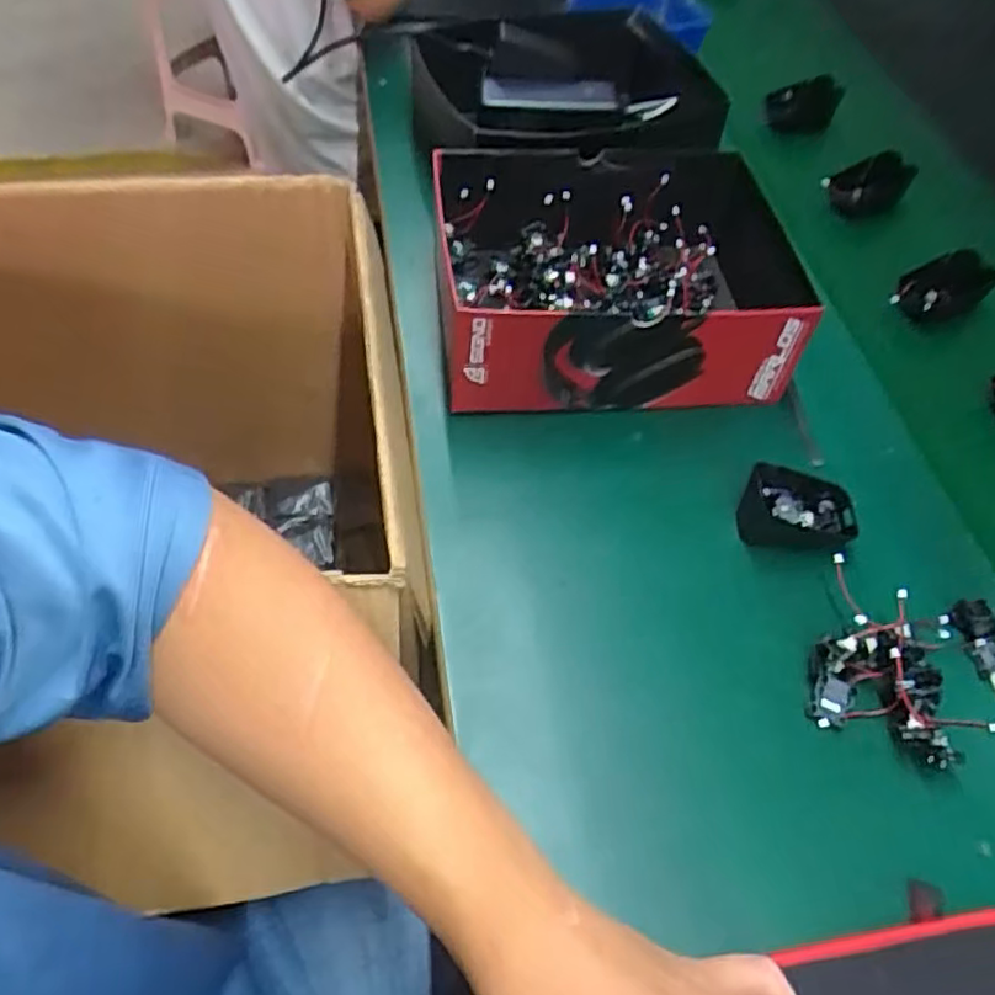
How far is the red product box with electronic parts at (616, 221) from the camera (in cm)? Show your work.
Endpoints: (437, 294), (818, 296)
Actual span ≈ 27.8 cm
Apparent span = √((818 − 437)² + (296 − 294)²) = 381 px
Focal length ≈ 820 px
Distance from the camera = focal length × actual span / apparent span = 820 × 27.8 / 381 = 59.8 cm
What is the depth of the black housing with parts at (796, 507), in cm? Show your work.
Endpoints: (735, 512), (855, 512)
Actual span ≈ 7.5 cm
Apparent span = 855 − 735 = 120 px
Distance from the camera = focal length × actual span / apparent span = 820 × 7.5 / 120 = 51.2 cm
